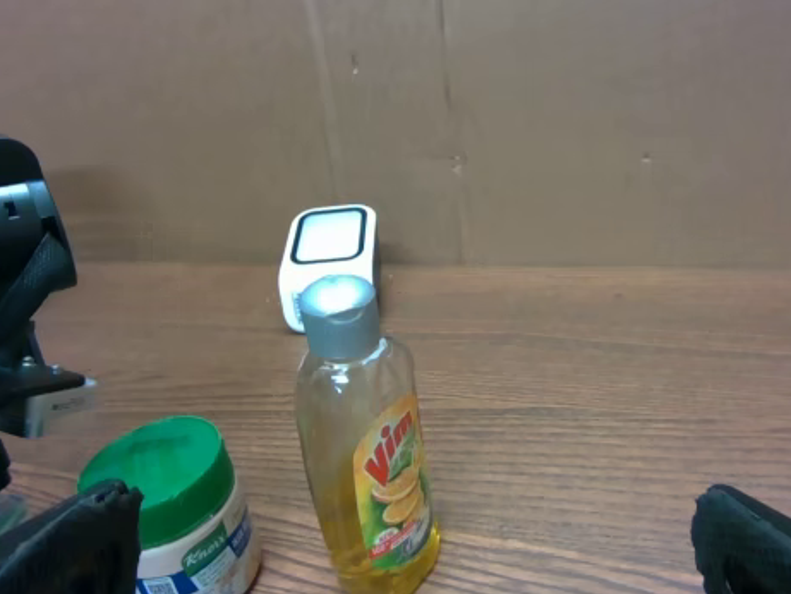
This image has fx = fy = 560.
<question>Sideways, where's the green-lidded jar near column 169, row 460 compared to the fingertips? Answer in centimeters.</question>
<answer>12.0cm to the left</answer>
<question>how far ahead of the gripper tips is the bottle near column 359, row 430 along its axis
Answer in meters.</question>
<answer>0.112m</answer>
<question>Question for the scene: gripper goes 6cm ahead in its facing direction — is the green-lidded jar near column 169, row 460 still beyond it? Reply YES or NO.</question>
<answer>YES</answer>
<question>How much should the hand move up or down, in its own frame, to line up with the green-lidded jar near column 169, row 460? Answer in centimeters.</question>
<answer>9.8cm down</answer>
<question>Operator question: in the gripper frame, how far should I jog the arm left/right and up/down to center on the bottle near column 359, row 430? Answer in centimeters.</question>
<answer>2.9cm to the left and 6.7cm down</answer>
